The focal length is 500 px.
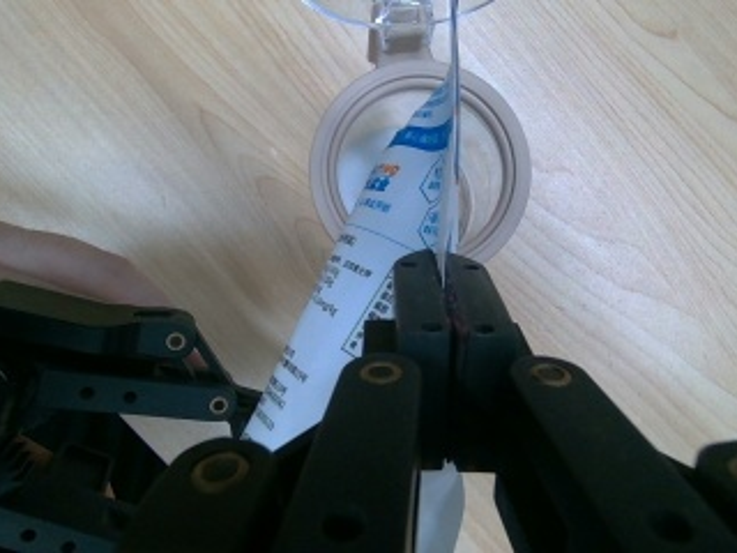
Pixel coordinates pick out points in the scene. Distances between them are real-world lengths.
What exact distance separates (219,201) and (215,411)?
0.157 meters

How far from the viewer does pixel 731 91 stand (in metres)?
0.268

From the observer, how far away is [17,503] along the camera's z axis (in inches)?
4.71

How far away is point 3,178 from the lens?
0.872 feet

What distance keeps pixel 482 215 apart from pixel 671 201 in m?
0.156

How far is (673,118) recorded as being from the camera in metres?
0.268

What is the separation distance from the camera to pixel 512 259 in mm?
270

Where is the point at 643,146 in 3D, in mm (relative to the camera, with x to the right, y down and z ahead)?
(152, -72, 269)

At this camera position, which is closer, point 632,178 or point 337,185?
point 337,185

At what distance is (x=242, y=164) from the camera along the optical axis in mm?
266

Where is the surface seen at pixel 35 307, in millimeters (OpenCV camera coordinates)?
(-68, 6, 105)

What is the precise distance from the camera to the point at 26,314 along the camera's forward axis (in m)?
0.101

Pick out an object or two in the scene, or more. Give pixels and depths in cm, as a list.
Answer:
- bag (383, 220): 13.9 cm

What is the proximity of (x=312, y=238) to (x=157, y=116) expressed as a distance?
0.334 ft

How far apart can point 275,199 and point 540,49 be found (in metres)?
0.164

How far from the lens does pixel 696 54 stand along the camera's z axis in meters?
0.267

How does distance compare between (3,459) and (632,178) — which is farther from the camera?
(632,178)
